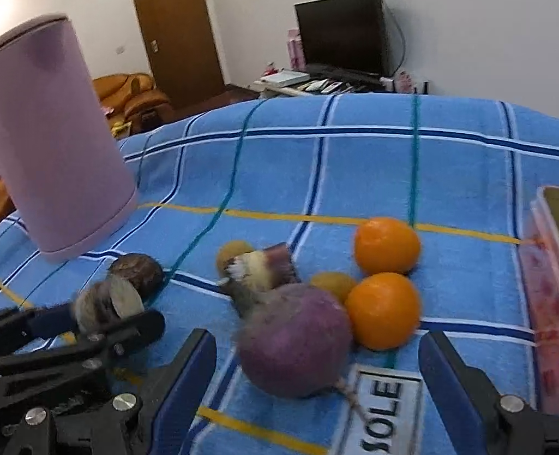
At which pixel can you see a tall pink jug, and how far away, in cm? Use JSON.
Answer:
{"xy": [50, 154], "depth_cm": 24.7}

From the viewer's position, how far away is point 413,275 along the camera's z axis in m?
0.187

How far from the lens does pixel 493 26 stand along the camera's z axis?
3.074 feet

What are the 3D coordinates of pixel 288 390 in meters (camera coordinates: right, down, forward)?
(0.002, 0.066, 0.126)

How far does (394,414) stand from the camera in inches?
4.89

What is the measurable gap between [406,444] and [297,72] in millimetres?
2353

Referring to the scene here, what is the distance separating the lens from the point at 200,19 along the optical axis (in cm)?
367.2

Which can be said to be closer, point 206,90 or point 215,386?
point 215,386

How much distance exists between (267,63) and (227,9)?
3.658 ft

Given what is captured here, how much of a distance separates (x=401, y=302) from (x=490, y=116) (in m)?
0.188

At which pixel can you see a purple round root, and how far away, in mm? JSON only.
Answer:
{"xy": [293, 340], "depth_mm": 123}

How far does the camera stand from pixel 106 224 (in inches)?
11.94

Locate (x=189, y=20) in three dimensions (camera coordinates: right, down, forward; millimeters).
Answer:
(-1220, -2654, 3615)

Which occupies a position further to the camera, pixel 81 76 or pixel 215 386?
pixel 81 76

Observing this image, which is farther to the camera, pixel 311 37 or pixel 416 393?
pixel 311 37

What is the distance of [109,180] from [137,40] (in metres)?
4.264

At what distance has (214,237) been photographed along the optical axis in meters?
0.258

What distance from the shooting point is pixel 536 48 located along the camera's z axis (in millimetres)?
818

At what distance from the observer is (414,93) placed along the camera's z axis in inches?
48.19

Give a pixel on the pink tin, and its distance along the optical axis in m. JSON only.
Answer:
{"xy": [547, 285], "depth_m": 0.127}
